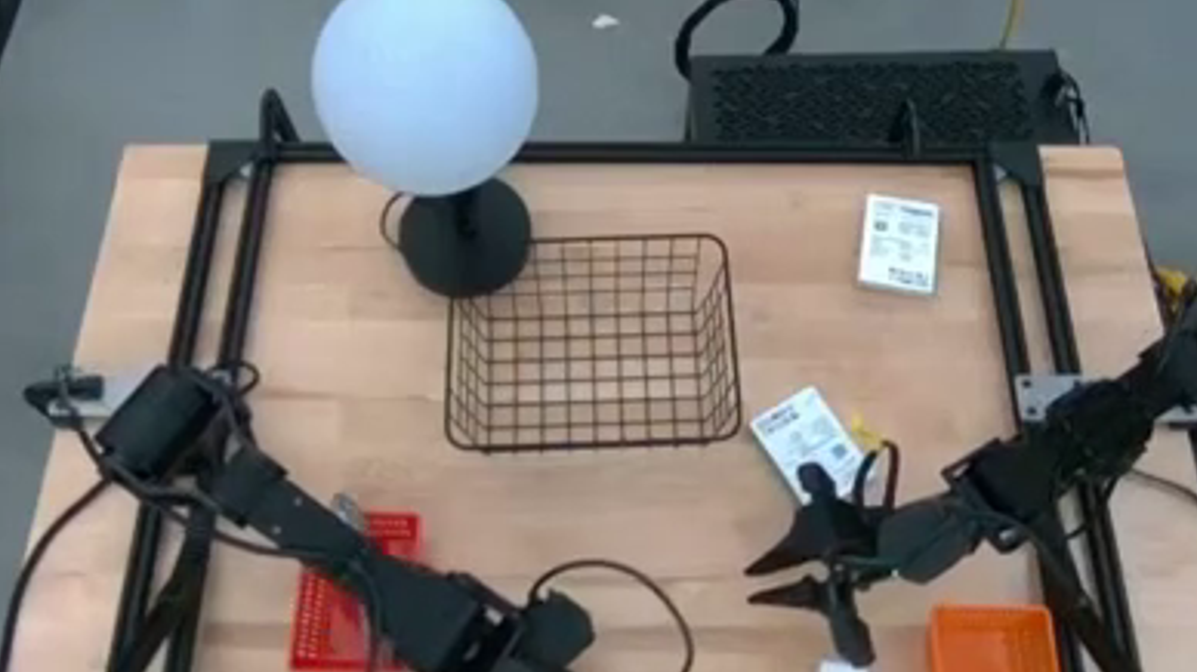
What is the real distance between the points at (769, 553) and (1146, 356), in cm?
35.6
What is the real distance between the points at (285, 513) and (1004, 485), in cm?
56.0
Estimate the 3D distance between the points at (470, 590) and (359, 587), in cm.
8.8
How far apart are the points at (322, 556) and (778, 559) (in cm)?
41.4
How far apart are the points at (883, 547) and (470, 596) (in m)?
0.346
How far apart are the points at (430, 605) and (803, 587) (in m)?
0.324
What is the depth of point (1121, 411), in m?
0.724
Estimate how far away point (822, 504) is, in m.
0.815
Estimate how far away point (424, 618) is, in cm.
71.8
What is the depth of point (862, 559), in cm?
78.1
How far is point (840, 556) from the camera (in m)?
0.789
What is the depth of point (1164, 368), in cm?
69.2
